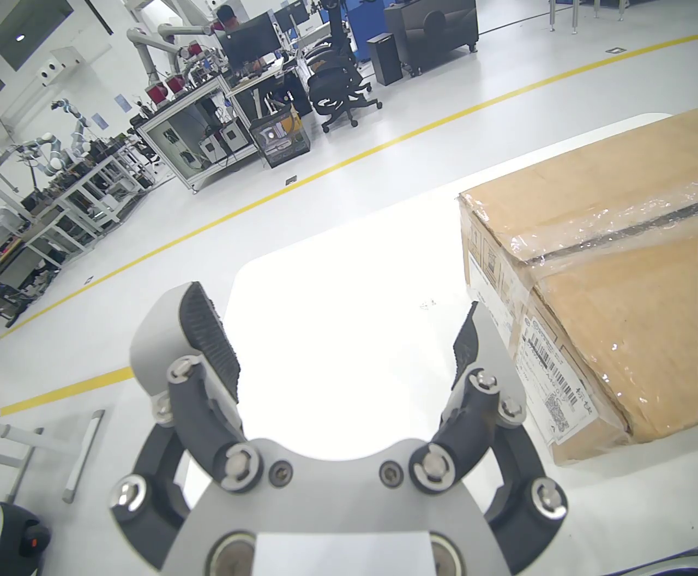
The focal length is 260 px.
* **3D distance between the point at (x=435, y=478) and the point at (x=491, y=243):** 0.23 m.
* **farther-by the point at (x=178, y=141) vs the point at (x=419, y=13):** 0.49 m.
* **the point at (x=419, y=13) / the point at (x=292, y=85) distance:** 1.66 m.
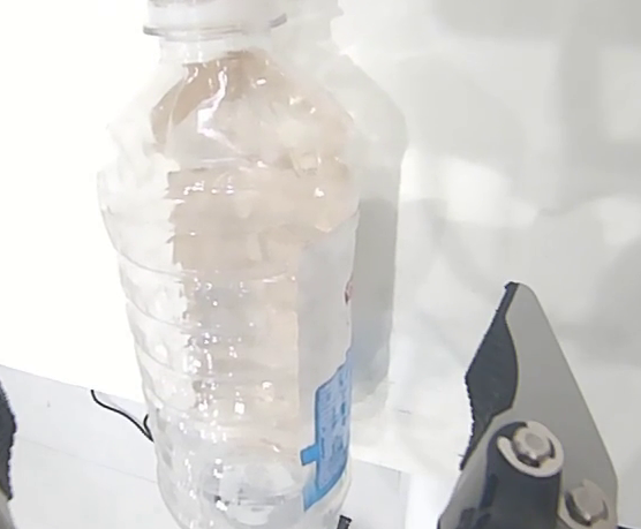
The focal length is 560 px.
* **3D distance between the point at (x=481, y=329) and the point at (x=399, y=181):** 0.06 m.
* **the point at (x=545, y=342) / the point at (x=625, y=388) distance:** 0.08 m.
